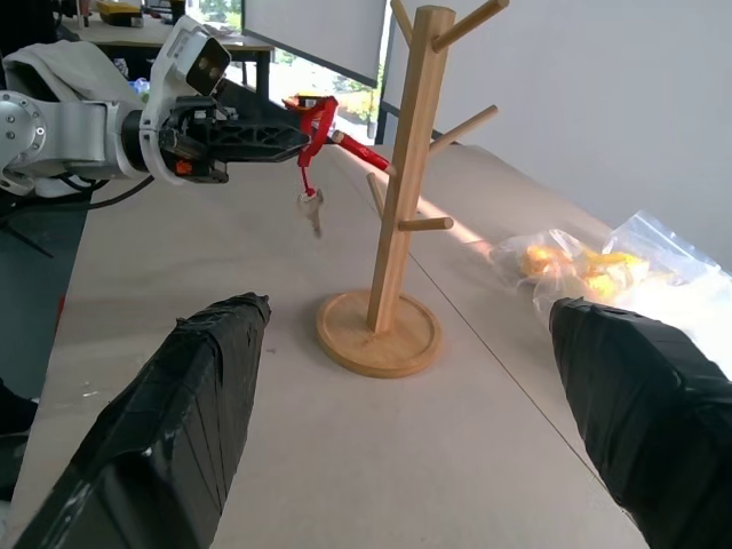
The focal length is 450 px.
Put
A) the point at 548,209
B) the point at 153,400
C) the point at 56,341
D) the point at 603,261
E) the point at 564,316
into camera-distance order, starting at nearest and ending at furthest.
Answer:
1. the point at 153,400
2. the point at 564,316
3. the point at 56,341
4. the point at 603,261
5. the point at 548,209

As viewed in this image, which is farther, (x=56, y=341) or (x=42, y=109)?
(x=56, y=341)

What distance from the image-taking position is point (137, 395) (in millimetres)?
63

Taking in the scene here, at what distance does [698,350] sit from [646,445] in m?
0.017

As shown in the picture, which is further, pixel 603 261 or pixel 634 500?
pixel 603 261

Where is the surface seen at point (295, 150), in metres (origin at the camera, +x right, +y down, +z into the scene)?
(-0.046, -0.090, 0.327)

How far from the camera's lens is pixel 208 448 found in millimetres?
69

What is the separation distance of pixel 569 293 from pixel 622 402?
1.361 ft

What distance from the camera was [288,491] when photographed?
11.96 inches

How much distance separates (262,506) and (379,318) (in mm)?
189

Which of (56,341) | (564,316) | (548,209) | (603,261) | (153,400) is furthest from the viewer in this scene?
(548,209)

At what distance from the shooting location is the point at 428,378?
16.04 inches

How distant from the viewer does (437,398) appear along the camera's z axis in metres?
0.387

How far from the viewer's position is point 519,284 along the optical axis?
53.8cm

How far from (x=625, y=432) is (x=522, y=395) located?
35.5 cm

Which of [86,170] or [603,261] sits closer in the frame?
[86,170]

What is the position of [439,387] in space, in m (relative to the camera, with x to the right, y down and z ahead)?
(0.072, 0.099, 0.399)

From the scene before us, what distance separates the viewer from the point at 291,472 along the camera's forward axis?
0.314m

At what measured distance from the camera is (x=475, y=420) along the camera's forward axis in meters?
0.373

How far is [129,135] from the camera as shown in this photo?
0.329m

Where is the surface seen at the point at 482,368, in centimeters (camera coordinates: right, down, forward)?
(11.7, 8.9, 42.5)

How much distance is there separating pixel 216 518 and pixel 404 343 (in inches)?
14.15

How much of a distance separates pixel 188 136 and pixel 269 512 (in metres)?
0.263
